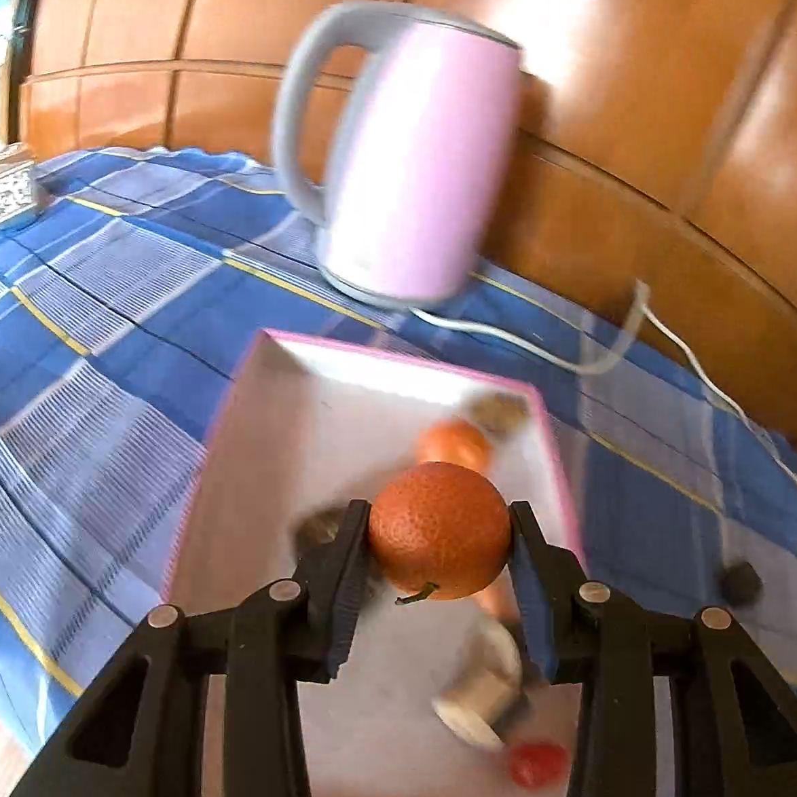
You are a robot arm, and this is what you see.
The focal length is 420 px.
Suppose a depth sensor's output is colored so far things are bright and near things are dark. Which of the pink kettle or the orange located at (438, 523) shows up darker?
the orange
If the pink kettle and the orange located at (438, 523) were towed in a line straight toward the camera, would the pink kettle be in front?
no
